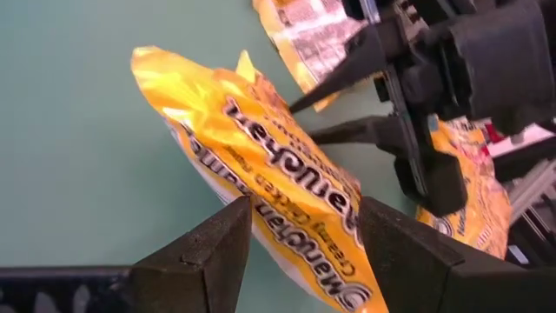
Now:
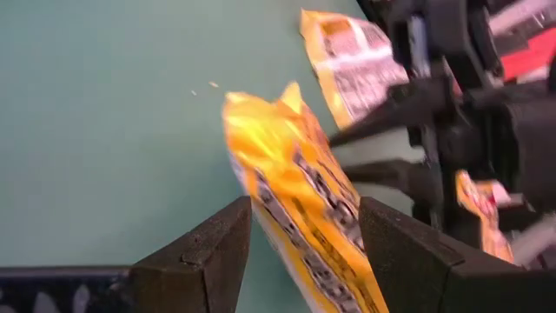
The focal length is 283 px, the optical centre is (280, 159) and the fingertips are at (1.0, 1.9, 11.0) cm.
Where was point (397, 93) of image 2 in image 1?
[351, 46]
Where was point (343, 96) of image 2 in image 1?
[306, 64]
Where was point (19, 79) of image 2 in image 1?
out of view
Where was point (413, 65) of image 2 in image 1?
[364, 15]
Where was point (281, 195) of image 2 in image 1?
[211, 145]
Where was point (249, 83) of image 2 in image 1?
[195, 55]
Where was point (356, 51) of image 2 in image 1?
[313, 17]
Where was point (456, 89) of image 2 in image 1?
[409, 30]
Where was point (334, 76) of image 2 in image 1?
[294, 45]
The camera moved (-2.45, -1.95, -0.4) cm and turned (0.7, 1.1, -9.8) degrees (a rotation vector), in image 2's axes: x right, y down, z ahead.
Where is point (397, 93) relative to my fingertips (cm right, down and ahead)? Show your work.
Match in image 1: (351, 46)
Lens distortion: small
Without the rotation = (351, 46) rotated by (-0.7, -1.1, 9.8) degrees = (363, 64)
Disparity in x = 363 - 397 = -34 px
Pixels from centre = 363 - 280 = 83 px
Depth = (focal length · move right - pixels from centre · move ahead) / disparity = (283 · (-2.45) - 83 · (-0.4)) / (-34) = (-693.35 - (-33.2)) / (-34) = -660.15 / (-34) = 19.4 cm
Right of the camera = (x - centre x) · depth / focal length = (397 - 280) · 19.4 / 283 = 8.0 cm
Down from the camera = (y - centre y) · depth / focal length = (93 - 159) · 19.4 / 283 = -4.5 cm
Offset = (right, down, depth) - fingertips = (8.0, -4.5, 19.4) - (1.0, 1.9, 11.0) = (7.0, -6.4, 8.4) cm
If I closed now, would that point be between the fingertips? no
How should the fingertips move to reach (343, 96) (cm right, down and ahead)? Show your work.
Match in image 1: (306, 64)
Lens distortion: small
Without the rotation = (306, 64) rotated by (-0.7, -1.1, 9.8) degrees = (316, 73)
Disparity in x = 316 - 343 = -27 px
Pixels from centre = 316 - 280 = 36 px
Depth = (focal length · move right - pixels from centre · move ahead) / disparity = (283 · (-2.45) - 36 · (-0.4)) / (-27) = (-693.35 - (-14.4)) / (-27) = -678.95 / (-27) = 25.1 cm
Right of the camera = (x - centre x) · depth / focal length = (343 - 280) · 25.1 / 283 = 5.6 cm
Down from the camera = (y - centre y) · depth / focal length = (96 - 159) · 25.1 / 283 = -5.6 cm
Offset = (right, down, depth) - fingertips = (5.6, -5.6, 25.1) - (1.0, 1.9, 11.0) = (4.6, -7.5, 14.1) cm
If I closed now, would that point be between the fingertips? no
